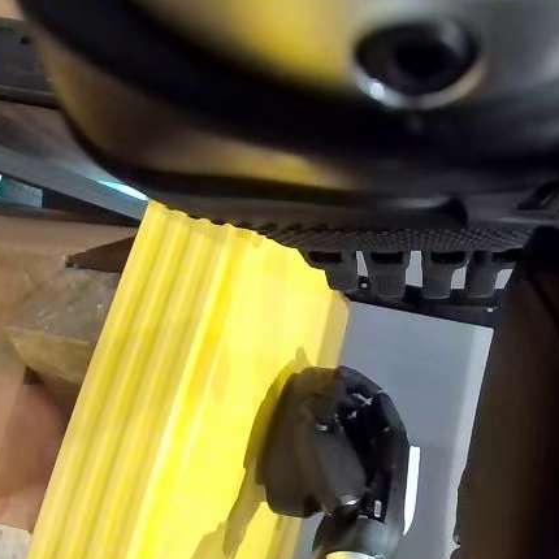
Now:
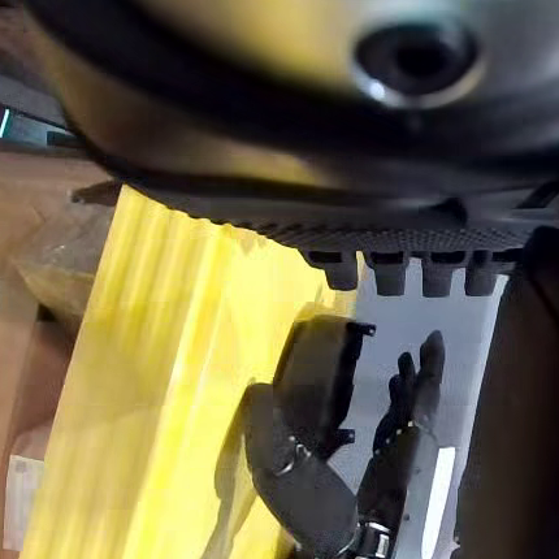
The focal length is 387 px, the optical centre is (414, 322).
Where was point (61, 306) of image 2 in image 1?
[50, 370]
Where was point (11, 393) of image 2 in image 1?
out of view
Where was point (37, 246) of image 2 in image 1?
[28, 312]
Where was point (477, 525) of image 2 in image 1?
on the gripper
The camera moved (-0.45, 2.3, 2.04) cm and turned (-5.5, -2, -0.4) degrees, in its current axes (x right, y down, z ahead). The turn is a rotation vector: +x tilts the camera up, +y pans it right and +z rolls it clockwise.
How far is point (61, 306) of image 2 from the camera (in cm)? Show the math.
Match in image 1: (50, 370)
Lens distortion: small
Corrected for the turn = (50, 370) rotated by (5.5, 2, 0.4) degrees = (77, 329)
Shift in y = 329 − 306 = 23 px
Pixels from centre = 329 − 322 = 7 px
Depth = (focal length × move down − pixels from centre × move ahead) ÷ shift = (387 × 2.3 − 7 × 2.04) ÷ 23 = (890.1 − 14.28) ÷ 23 = 875.82 ÷ 23 = 38.1 cm
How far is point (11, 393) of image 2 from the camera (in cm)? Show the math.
Match in image 1: out of view, so can't triangulate
Depth by eye ≈ 37.8 cm
